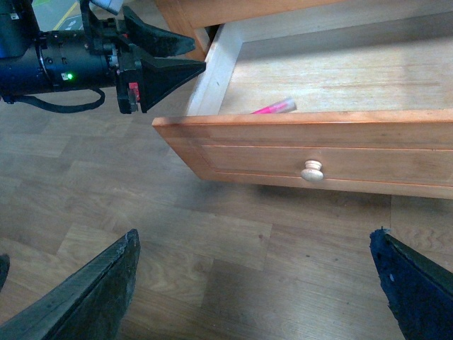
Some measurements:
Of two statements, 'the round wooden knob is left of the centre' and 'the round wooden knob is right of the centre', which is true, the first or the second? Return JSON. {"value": "the second"}
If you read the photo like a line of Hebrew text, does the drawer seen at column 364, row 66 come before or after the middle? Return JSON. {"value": "before"}
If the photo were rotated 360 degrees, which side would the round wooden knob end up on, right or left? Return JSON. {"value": "right"}
